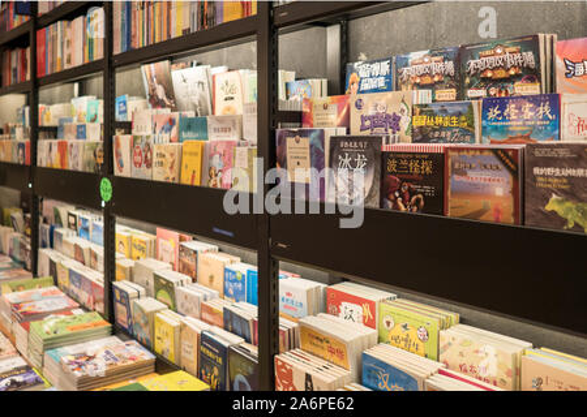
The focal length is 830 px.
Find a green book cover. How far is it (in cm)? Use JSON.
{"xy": [408, 330], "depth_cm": 195.0}
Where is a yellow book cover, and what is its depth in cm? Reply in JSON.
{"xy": [175, 382], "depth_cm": 238.7}
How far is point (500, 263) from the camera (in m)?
1.567
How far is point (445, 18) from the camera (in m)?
2.019
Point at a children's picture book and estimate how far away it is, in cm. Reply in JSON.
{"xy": [502, 68], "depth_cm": 172.9}
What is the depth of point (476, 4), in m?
1.954
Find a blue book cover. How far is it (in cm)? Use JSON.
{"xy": [521, 119], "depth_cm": 161.9}
